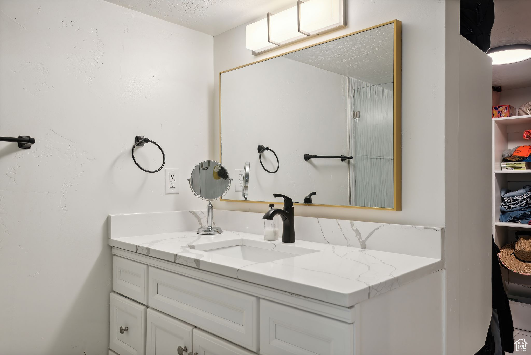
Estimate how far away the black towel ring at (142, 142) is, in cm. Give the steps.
Endpoints: (147, 138), (148, 172)
Actual size ≈ 17.7 cm
Apparent size = √((148 − 147)² + (172 − 138)²) = 34 px
Focal length ≈ 360 px
Distance from the camera = focal length × actual size / apparent size = 360 × 17.7 / 34 = 187.4 cm
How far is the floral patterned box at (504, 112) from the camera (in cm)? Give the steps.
Endpoints: (492, 112), (516, 109)
Actual size ≈ 23.4 cm
Apparent size = √((516 − 492)² + (112 − 109)²) = 24 px
Distance from the camera = focal length × actual size / apparent size = 360 × 23.4 / 24 = 351.0 cm
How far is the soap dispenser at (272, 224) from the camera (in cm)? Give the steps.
Endpoints: (271, 203), (271, 240)
Actual size ≈ 17.0 cm
Apparent size = 240 − 203 = 37 px
Distance from the camera = focal length × actual size / apparent size = 360 × 17.0 / 37 = 165.4 cm
